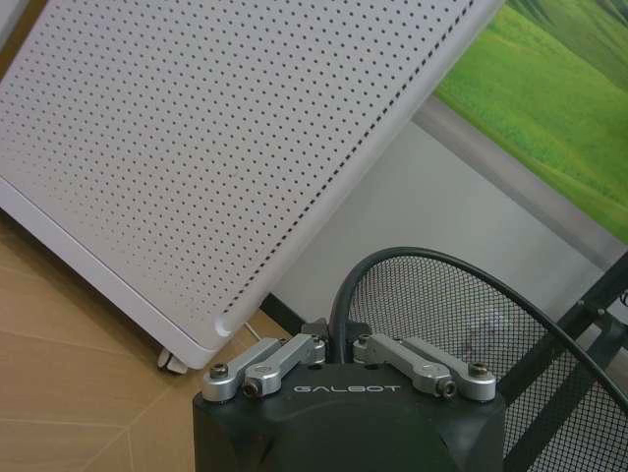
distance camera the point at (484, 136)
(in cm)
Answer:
It's 102.5 cm away.
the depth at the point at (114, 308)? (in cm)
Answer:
About 71.9 cm from the camera.
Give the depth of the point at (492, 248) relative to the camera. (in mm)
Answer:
It's roughly 1046 mm from the lens.
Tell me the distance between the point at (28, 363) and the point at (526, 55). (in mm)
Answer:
I'd say 1225 mm.
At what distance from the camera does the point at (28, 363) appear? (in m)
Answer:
About 0.514 m.
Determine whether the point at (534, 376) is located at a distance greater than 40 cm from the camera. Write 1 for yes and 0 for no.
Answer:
1
